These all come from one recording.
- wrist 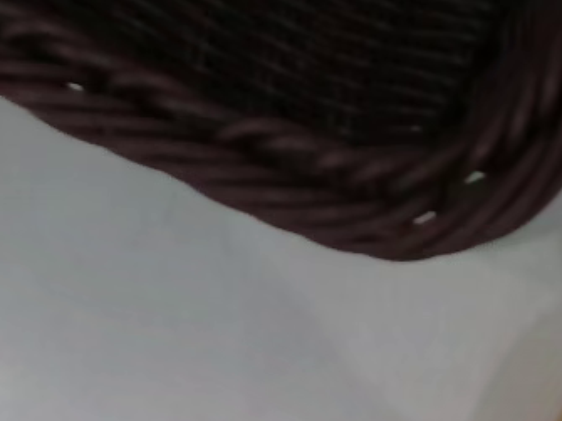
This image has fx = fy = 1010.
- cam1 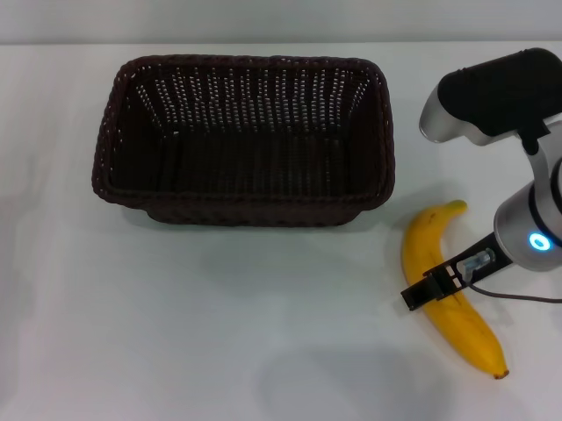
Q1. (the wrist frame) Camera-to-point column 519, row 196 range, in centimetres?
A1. 15.4 cm

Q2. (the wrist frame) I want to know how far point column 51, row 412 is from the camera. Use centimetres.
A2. 24.9 cm

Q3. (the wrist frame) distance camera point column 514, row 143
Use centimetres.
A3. 15.4 cm

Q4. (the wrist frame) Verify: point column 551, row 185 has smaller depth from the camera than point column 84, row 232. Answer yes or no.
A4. yes

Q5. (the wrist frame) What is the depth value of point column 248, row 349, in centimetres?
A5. 24.8 cm

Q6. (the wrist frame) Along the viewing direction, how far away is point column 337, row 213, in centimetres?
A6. 15.6 cm

